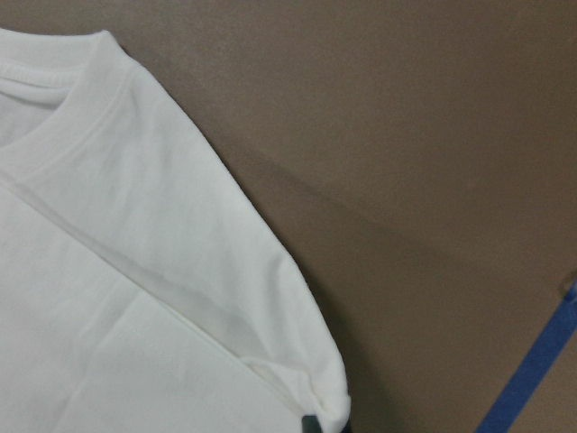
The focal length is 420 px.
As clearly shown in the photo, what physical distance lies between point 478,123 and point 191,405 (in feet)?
0.58

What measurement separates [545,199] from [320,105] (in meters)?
0.10

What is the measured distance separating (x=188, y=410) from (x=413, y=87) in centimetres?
17.6

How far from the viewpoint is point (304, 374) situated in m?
0.17

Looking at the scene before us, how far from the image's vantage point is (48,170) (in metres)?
0.21

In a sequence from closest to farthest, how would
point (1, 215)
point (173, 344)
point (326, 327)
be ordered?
point (326, 327) < point (173, 344) < point (1, 215)

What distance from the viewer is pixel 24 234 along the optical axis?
0.21 m

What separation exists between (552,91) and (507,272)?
0.08 meters

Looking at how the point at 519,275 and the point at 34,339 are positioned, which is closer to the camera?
the point at 519,275

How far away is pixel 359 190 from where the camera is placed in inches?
7.28

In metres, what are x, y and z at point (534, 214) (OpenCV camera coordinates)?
(0.101, 0.000, 0.171)

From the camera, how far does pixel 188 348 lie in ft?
0.63

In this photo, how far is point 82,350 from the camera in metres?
0.20

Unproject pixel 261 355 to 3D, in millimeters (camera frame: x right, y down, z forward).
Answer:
(-12, 61, 181)

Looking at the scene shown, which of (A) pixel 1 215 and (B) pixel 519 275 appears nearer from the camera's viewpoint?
(B) pixel 519 275

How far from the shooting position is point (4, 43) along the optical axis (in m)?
0.22

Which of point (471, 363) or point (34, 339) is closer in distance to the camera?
point (471, 363)

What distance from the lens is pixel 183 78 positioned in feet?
0.67

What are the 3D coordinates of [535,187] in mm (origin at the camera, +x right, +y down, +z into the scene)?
(101, -12, 172)

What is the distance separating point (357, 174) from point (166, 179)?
0.299 ft

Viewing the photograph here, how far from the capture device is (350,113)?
187mm

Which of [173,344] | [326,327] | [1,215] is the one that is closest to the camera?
[326,327]

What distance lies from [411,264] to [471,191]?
40mm
